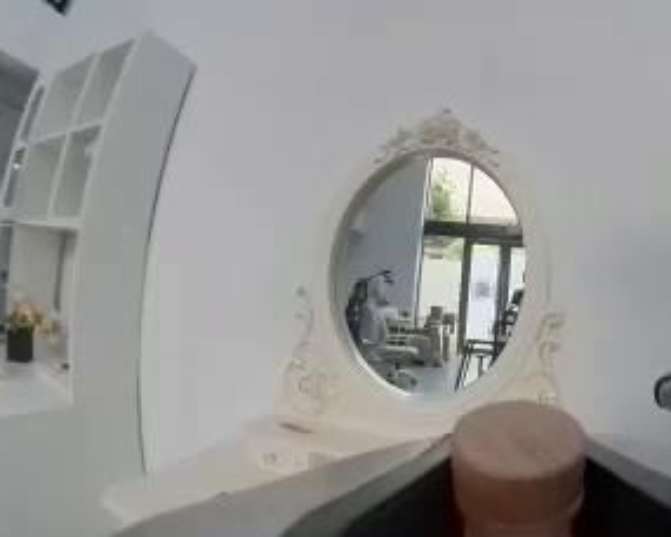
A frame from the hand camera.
**Question:** Given the brown cap at (x=516, y=467) and the point at (x=643, y=194), return the one farther from the camera.
**Answer:** the point at (x=643, y=194)

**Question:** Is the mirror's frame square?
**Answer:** No, it's oval.

**Question:** How far is the point at (x=375, y=410) from me, looking through this camera?
**Answer:** 790 millimeters

**Question:** What distance is the point at (x=561, y=215) from the camera at?
**Answer:** 621 millimeters

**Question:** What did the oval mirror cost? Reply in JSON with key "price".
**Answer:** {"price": "can't tell from the photo"}

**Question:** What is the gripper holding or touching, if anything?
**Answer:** A round brown piece that looks like wood is right at the gripper, but it isn't clear whether it's being held.

**Question:** Distance to the point at (x=530, y=312) exceeds distance to the point at (x=533, y=460) by how much?
**Answer:** 568 millimeters

